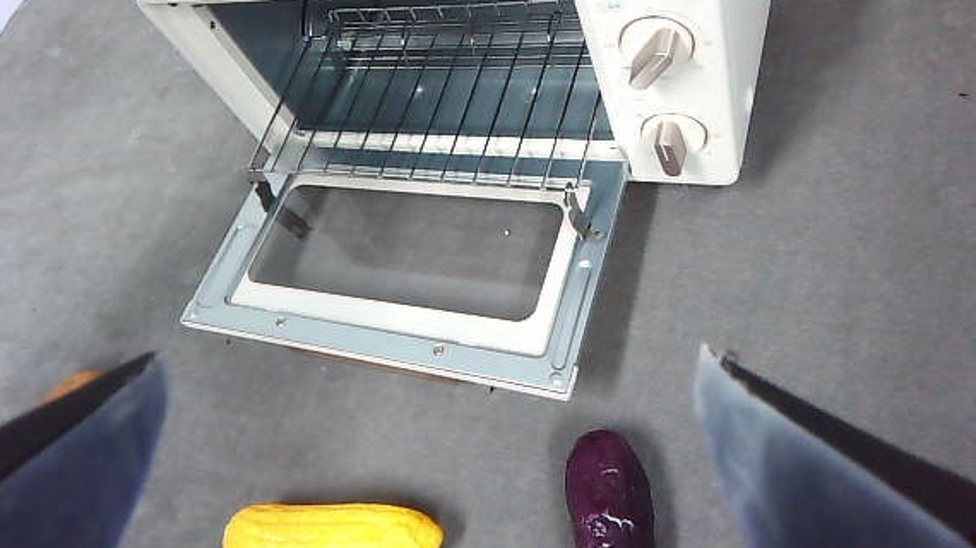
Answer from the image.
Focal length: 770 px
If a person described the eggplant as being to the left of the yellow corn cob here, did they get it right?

no

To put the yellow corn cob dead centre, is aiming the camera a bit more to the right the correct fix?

no

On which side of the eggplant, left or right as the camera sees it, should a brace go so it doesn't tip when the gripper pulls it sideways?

left

